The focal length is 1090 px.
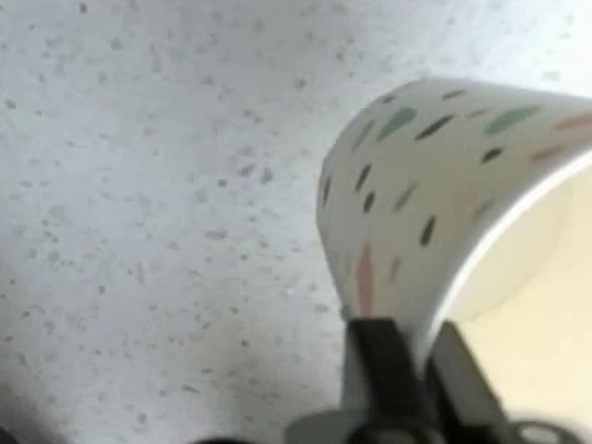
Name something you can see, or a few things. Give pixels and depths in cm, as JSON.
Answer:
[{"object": "speckled paper cup", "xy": [475, 147], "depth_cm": 18.4}]

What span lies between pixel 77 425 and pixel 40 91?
0.329 feet

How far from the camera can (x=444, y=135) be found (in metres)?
0.200

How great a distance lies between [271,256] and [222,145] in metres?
0.035

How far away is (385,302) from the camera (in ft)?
0.586

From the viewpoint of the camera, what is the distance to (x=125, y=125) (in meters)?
0.304

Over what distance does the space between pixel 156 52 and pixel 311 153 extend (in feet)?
0.170

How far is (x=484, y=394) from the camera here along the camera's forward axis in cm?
14.5

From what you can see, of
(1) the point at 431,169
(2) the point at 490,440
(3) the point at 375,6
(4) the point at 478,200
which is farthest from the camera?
(3) the point at 375,6

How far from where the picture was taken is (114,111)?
30.4 centimetres

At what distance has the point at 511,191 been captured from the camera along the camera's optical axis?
0.161 metres

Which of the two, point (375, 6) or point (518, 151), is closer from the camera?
point (518, 151)

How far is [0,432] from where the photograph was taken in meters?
0.258

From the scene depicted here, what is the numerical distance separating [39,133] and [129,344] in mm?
67

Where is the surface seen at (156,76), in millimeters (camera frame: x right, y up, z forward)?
(-39, 41, 303)

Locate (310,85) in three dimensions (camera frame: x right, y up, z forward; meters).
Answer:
(0.003, 0.038, 0.306)

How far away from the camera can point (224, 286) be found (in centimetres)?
31.5
